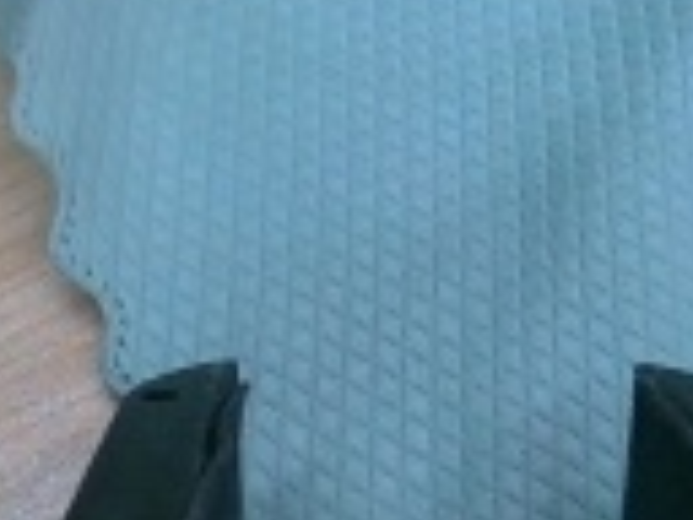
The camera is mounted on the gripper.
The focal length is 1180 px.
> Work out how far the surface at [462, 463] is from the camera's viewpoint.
approximately 9.8 cm
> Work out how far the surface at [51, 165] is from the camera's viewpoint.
approximately 12.8 cm
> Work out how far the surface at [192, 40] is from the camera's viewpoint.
approximately 12.6 cm
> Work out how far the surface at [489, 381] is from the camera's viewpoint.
approximately 10.2 cm
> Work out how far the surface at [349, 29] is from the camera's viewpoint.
approximately 12.9 cm
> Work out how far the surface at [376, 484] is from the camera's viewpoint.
approximately 9.7 cm
